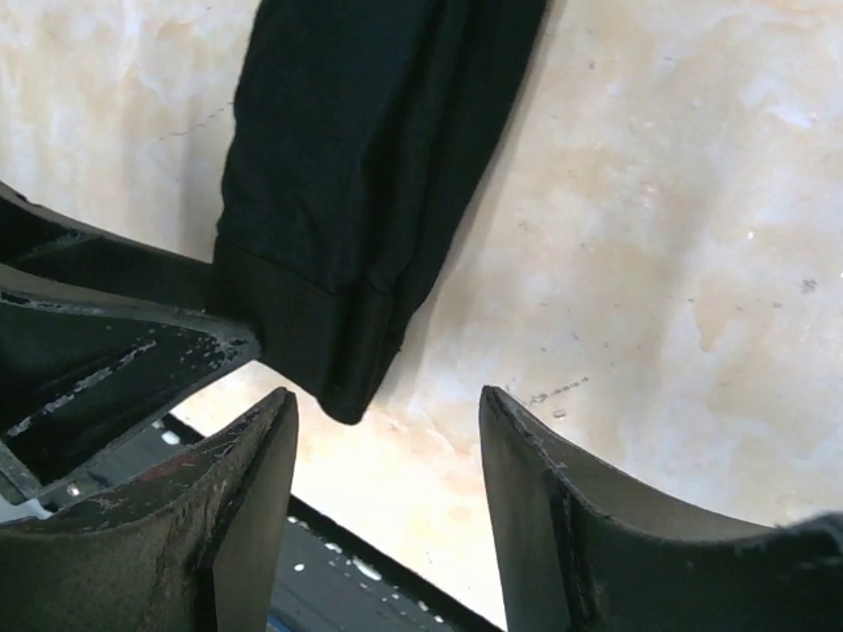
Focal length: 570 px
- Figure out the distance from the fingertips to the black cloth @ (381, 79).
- 9.2 cm
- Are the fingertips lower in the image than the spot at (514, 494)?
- no
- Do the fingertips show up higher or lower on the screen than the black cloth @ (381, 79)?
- lower
